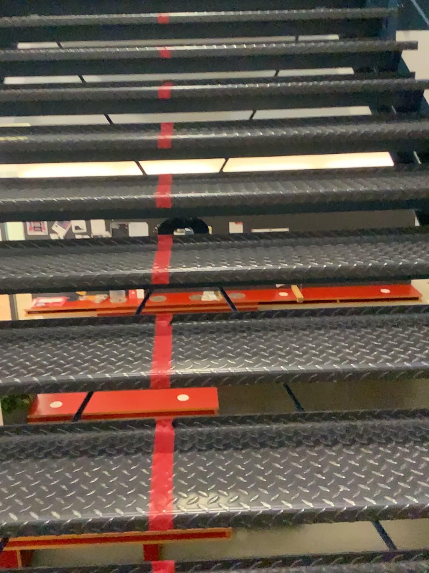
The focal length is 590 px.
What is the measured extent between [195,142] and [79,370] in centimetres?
117

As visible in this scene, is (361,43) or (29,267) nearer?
(29,267)

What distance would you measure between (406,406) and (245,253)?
2.06ft

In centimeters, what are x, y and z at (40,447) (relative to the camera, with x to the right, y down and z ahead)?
(-43, 39, 145)

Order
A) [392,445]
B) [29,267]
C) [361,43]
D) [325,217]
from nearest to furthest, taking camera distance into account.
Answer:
1. [392,445]
2. [29,267]
3. [325,217]
4. [361,43]

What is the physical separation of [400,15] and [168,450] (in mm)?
2461

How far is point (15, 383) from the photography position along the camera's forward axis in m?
1.44

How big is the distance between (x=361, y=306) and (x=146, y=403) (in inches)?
27.5

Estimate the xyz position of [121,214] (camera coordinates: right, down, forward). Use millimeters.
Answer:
(-322, -246, 2011)

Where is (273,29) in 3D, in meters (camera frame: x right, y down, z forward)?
(0.29, -1.24, 2.79)

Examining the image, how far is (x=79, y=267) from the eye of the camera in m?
1.74

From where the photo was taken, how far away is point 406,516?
1.28 meters

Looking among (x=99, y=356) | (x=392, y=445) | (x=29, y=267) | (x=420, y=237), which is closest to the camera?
(x=392, y=445)

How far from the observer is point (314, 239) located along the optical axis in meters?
1.90

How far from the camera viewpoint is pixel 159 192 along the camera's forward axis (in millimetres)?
2088

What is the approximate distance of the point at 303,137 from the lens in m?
2.28

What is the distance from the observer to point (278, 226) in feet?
6.65

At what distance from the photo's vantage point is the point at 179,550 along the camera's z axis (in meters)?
1.27

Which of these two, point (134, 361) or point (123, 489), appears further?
point (134, 361)

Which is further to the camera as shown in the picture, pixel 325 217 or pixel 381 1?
pixel 381 1

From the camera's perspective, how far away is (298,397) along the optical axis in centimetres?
151

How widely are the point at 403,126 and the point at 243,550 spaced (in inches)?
67.0

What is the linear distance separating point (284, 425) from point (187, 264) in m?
0.54
